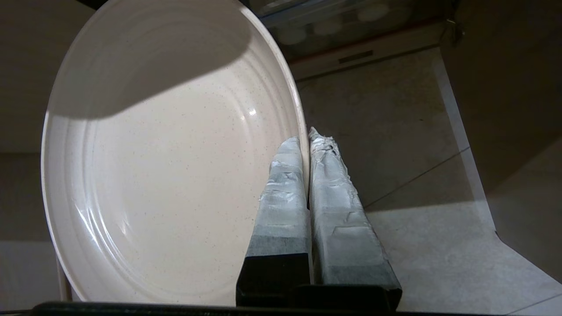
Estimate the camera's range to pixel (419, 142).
65 cm
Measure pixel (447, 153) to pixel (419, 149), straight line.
6 cm
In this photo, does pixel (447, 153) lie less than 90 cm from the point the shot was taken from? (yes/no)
yes
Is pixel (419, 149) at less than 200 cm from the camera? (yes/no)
yes
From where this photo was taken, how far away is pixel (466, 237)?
62 cm
